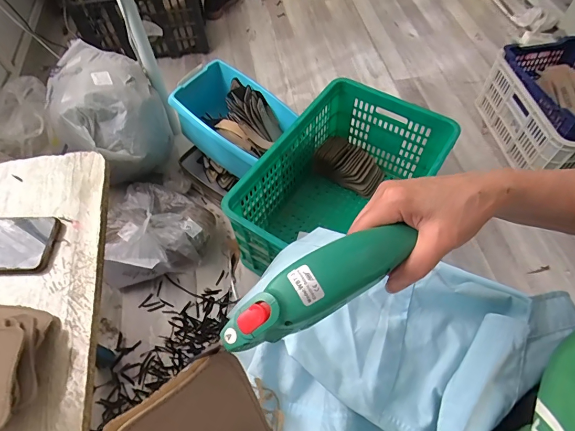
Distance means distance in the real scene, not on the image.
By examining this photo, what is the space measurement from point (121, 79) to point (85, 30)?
78.4 centimetres

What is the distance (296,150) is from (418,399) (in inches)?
29.05

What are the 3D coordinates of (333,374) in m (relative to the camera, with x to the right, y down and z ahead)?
(0.049, 0.167, 0.384)

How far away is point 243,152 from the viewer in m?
0.948

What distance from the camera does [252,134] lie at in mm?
984

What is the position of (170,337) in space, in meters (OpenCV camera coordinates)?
(-0.299, 0.313, 0.933)

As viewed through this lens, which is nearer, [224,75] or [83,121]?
[83,121]

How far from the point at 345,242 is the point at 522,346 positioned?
0.224 meters

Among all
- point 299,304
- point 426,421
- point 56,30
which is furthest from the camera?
point 56,30

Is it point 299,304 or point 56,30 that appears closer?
point 299,304

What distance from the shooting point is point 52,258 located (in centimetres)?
45.8

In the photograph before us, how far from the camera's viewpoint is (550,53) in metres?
1.194

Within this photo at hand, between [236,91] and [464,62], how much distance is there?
100.7cm

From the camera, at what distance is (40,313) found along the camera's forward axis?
40.4 cm

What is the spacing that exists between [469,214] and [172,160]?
1034 mm

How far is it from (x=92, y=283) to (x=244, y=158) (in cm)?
58.4

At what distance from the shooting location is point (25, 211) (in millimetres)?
498

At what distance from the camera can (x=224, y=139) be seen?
37.40 inches

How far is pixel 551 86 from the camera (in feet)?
3.325

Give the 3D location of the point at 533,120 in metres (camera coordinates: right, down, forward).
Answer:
(0.722, -0.279, 1.068)

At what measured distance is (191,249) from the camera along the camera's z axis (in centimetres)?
94.9

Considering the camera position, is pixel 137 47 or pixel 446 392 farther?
pixel 137 47

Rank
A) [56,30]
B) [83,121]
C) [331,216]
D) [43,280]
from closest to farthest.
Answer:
[43,280] → [83,121] → [331,216] → [56,30]
